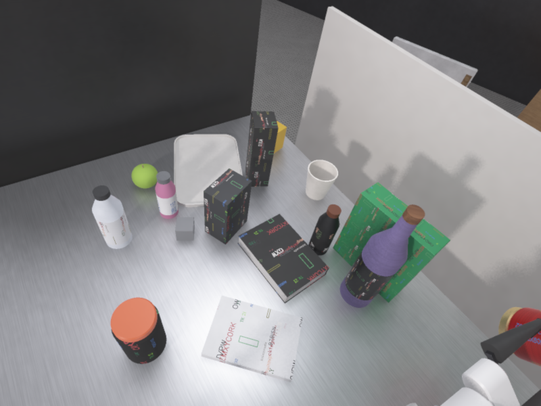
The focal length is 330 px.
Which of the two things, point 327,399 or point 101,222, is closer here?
point 327,399

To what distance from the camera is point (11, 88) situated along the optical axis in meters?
0.764

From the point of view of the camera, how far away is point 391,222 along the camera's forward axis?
64.7 cm

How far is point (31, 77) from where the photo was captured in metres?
0.770

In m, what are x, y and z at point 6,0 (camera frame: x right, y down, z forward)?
(-0.525, -0.402, 0.655)

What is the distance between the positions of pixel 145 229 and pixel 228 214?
233 millimetres

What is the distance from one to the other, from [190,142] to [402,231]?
69.9 centimetres

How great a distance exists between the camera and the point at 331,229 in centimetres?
73.5

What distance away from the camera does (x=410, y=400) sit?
2.076 ft

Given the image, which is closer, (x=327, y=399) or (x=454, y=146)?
(x=327, y=399)

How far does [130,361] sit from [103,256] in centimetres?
24.6

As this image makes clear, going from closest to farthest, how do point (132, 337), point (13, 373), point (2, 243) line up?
point (132, 337) < point (13, 373) < point (2, 243)

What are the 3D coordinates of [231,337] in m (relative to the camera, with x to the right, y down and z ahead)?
(-0.076, 0.264, 0.646)

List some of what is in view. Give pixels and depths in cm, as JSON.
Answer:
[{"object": "tray", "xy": [202, 164], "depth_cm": 96.3}, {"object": "box", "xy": [261, 147], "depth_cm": 82.7}, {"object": "bottle", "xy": [380, 260], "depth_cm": 60.2}]

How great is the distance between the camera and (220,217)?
73.3 centimetres

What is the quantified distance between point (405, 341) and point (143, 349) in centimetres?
52.8

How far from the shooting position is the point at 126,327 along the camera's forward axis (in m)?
0.524

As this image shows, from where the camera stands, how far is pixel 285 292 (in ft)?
2.318
